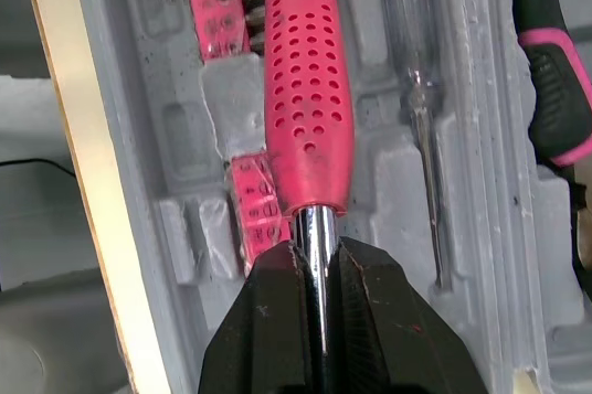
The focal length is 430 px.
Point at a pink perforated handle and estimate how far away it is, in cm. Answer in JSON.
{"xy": [307, 95], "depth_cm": 10.2}
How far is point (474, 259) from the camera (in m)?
0.146
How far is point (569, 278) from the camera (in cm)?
14.7
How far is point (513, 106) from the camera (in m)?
0.137
